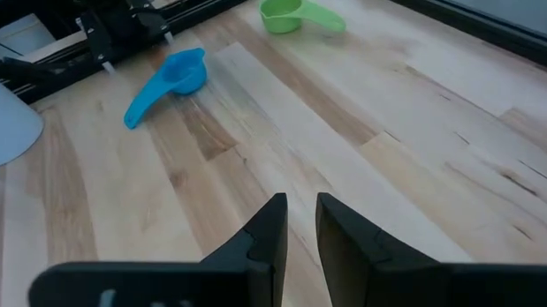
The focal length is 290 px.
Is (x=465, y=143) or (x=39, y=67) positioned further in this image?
(x=39, y=67)

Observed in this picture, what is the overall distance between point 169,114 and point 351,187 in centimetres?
24.9

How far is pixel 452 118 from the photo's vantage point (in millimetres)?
292

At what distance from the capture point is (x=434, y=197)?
0.808 feet

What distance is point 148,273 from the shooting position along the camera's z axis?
34 mm

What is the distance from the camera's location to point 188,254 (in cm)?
25.4

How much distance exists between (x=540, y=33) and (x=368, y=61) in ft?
0.600

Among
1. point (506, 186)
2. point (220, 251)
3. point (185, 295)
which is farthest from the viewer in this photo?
point (506, 186)

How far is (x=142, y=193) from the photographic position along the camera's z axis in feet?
0.998

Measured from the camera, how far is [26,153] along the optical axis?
0.377 metres

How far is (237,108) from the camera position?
1.176 ft

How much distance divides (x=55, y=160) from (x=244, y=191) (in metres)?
0.258

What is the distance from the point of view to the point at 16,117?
368 mm

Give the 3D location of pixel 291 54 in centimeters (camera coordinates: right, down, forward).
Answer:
(2.5, -14.0, 40.7)

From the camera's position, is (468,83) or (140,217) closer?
(140,217)

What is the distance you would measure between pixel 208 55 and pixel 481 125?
366mm

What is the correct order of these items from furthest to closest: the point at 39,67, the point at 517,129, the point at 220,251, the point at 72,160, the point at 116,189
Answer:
the point at 39,67 → the point at 72,160 → the point at 116,189 → the point at 517,129 → the point at 220,251

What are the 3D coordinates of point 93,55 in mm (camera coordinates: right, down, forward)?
(-284, -155, 453)

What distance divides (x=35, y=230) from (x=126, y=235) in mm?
110

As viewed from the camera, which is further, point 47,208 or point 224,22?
point 224,22

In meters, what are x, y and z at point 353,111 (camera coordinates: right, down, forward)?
(0.090, -0.047, 0.322)

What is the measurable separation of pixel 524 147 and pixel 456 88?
0.092 m

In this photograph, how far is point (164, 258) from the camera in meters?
0.256
